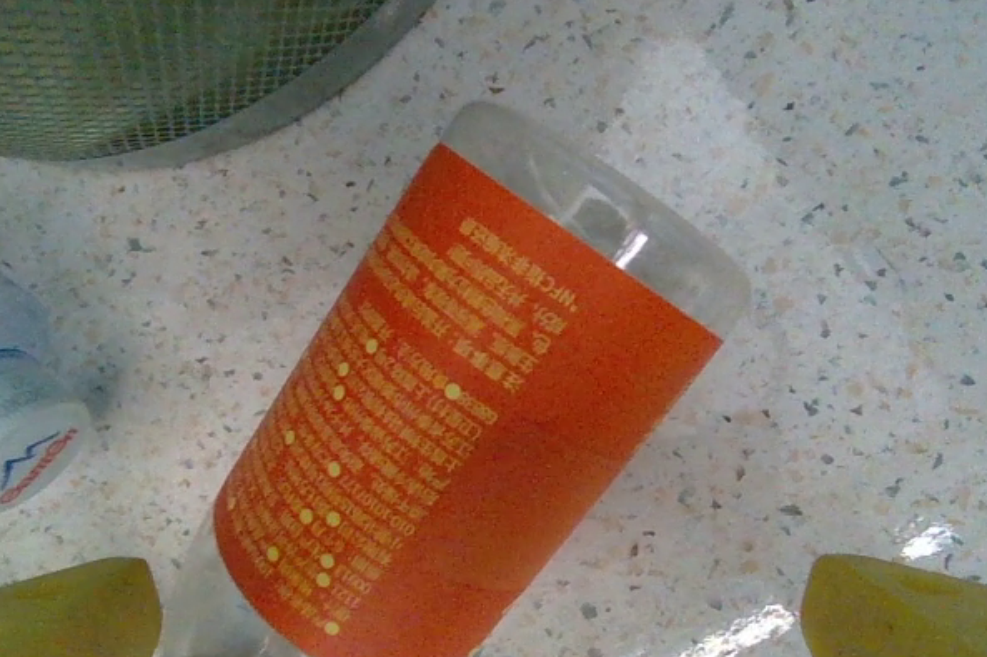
If a bug swapped left and right in a detector, which object would it wrongly call the right one, the orange-labelled bottle seen at (466, 441) or the white-capped bottle seen at (0, 426)?
the white-capped bottle
With a depth crop keeping only points farther than some threshold, which of the orange-labelled bottle seen at (466, 441) or the white-capped bottle seen at (0, 426) could be kept while the other is removed?
the white-capped bottle
Were the white-capped bottle seen at (0, 426) dragged directly away from the gripper, would it drift left or right in this view?
left
Pulled directly away from the camera, would the orange-labelled bottle seen at (466, 441) lead the way ahead of the white-capped bottle seen at (0, 426)?
no
